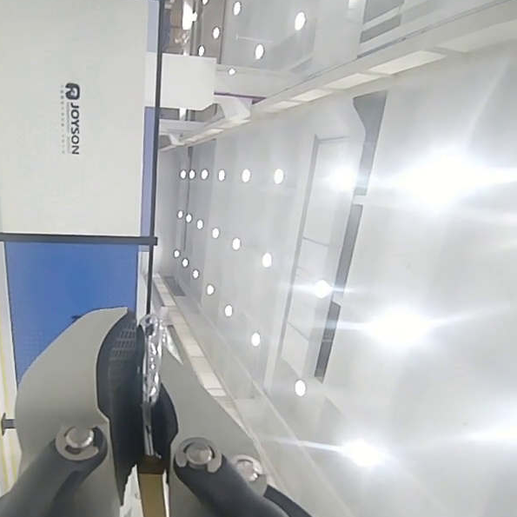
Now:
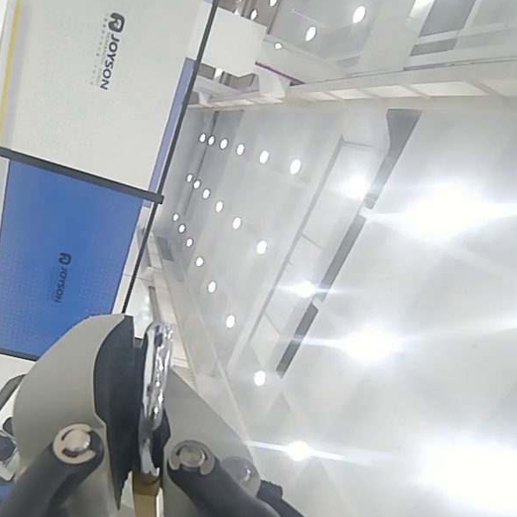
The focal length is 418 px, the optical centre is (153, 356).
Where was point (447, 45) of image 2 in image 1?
[392, 23]
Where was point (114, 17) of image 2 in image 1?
[69, 87]
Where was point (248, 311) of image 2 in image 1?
[271, 325]
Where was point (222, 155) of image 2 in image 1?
[206, 184]
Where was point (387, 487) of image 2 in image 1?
[465, 470]
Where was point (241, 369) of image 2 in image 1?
[279, 383]
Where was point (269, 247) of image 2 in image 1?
[275, 258]
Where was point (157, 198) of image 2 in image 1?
[151, 240]
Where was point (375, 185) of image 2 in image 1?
[362, 172]
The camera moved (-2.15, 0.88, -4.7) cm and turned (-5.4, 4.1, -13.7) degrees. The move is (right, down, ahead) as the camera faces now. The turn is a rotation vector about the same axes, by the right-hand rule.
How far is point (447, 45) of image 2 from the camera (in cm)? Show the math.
Same point in image 1: (392, 23)
Lens distortion: too large to triangulate
Depth: about 378.4 cm
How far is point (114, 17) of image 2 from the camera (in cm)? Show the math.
Same point in image 1: (69, 87)
Lens distortion: too large to triangulate
Depth: about 230.7 cm
